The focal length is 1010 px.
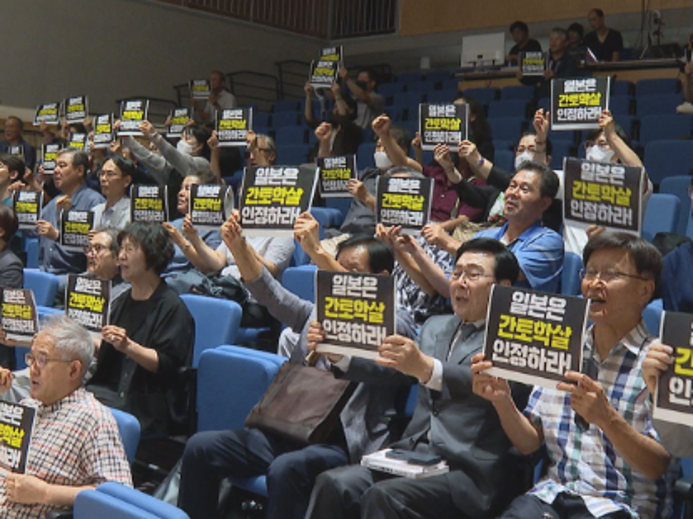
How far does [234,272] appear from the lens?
466 cm

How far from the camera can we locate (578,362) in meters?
2.08

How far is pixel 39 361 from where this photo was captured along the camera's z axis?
263 centimetres

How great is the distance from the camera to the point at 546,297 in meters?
2.11

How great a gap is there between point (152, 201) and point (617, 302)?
303cm

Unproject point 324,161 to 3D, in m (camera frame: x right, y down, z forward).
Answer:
(-0.10, -0.47, 4.87)

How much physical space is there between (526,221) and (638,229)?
0.54 m

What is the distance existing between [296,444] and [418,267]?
0.75 metres

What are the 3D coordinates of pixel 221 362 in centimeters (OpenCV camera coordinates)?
(-40, 33, 324)

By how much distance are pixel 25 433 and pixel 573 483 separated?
133cm

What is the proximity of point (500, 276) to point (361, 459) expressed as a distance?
62 centimetres

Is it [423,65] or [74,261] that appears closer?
[74,261]

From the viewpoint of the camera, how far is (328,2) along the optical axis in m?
12.9

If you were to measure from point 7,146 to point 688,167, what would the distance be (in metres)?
6.04

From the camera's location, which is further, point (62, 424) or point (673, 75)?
point (673, 75)

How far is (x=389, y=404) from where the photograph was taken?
2.92 m

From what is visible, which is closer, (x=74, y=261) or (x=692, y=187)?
(x=692, y=187)

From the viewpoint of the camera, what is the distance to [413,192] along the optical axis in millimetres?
3528

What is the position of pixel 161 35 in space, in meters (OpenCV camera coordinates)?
(-2.09, -2.53, 11.53)

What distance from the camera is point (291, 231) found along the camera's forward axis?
3.72m

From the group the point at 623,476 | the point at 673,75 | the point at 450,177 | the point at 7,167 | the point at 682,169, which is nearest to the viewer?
the point at 623,476

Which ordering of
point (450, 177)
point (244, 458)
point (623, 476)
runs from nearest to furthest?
point (623, 476) → point (244, 458) → point (450, 177)

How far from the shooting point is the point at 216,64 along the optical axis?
12.0 m
